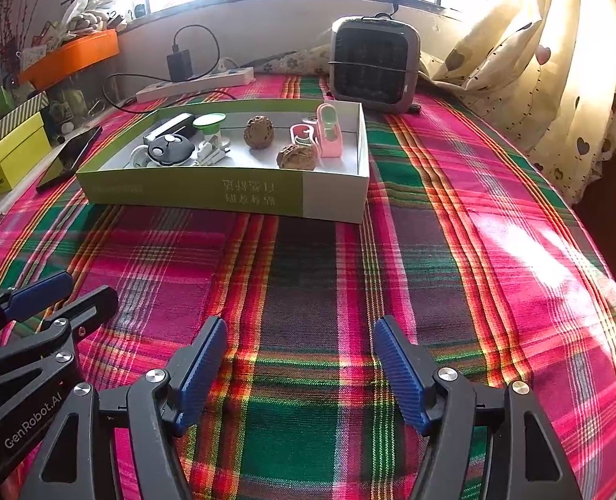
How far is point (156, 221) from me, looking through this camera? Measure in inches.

6.9in

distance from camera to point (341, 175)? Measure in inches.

5.7in

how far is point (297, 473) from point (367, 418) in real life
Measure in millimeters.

37mm

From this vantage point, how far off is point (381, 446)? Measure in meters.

0.086m

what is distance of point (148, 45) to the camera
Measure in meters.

0.440m

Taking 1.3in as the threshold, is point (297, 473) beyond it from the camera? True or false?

true

